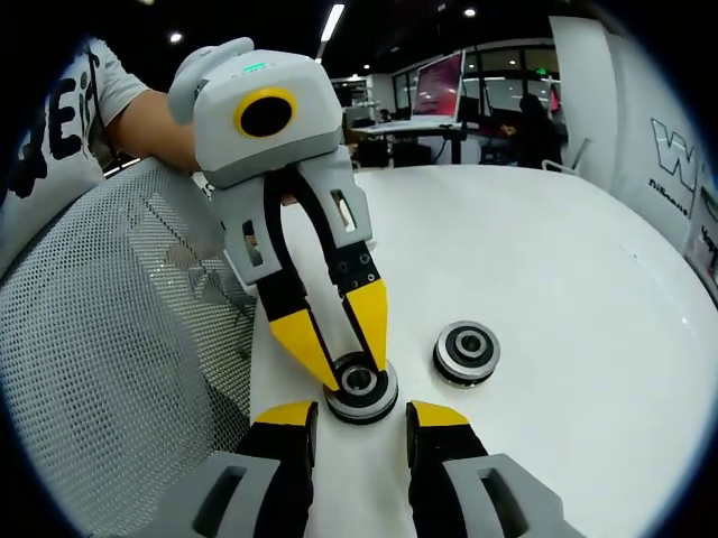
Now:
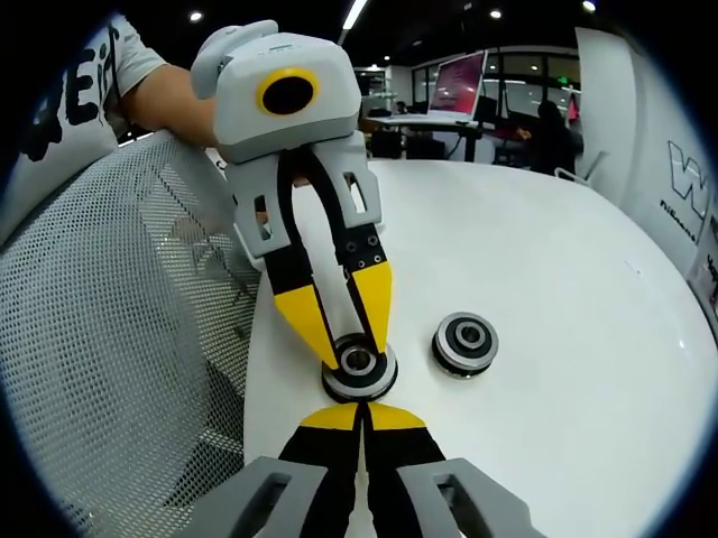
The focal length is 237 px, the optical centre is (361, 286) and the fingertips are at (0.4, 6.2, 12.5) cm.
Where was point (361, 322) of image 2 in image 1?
[359, 341]
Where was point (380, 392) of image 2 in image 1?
[383, 410]
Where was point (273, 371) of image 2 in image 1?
[276, 396]
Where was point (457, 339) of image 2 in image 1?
[457, 349]
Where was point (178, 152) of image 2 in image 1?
[165, 180]
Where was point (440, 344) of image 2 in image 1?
[441, 356]
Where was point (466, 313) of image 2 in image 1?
[465, 321]
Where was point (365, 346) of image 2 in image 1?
[365, 365]
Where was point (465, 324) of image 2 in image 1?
[464, 333]
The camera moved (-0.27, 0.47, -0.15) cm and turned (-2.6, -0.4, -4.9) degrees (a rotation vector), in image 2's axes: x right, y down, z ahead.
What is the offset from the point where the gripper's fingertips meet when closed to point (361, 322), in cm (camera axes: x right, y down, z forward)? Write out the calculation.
Match in image 1: (359, 341)
Lens distortion: small
Corrected for the turn = (359, 341) rotated by (2.6, 0.4, 4.9) degrees = (356, 329)
Disparity in y = 329 - 322 = 7 px, too small to triangulate
Depth by eye: about 13.4 cm
Right of the camera = (x - centre x) * depth / focal length = (361 - 361) * 13.4 / 237 = 0.0 cm
Down from the camera = (y - centre y) * depth / focal length = (322 - 286) * 13.4 / 237 = 2.0 cm
From the fingertips = (right, down, depth) - fingertips = (0.0, 2.0, 13.4) - (0.4, 6.2, 12.5) = (-0.4, -4.2, 0.9) cm
Is that point where the fingertips would close? no
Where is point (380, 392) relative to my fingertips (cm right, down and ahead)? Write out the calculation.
Match in image 1: (383, 410)
Lens distortion: small
Corrected for the turn = (383, 410) rotated by (2.6, 0.4, 4.9) degrees = (374, 398)
Disparity in x = 374 - 380 = -6 px, too small to triangulate
Depth by eye: about 11.8 cm
Right of the camera: about 1.0 cm
Down from the camera: about 5.7 cm
From the fingertips = (right, down, depth) - fingertips = (1.0, 5.7, 11.8) - (0.4, 6.2, 12.5) = (0.6, -0.5, -0.7) cm
Is that point where the fingertips would close? yes
